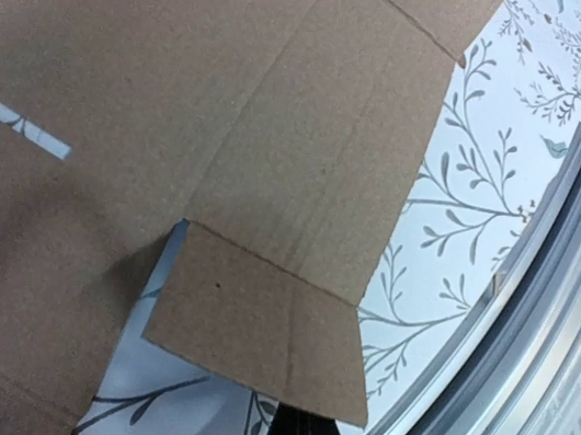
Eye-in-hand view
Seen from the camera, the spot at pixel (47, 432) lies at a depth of 7.9 centimetres.
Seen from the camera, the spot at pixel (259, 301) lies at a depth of 9.0 centimetres.
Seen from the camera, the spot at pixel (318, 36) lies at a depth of 10.9 centimetres.
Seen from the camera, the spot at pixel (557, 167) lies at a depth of 15.6 centimetres.
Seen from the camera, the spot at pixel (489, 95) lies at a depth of 13.9 centimetres.
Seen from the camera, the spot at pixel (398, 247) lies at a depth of 12.0 centimetres.
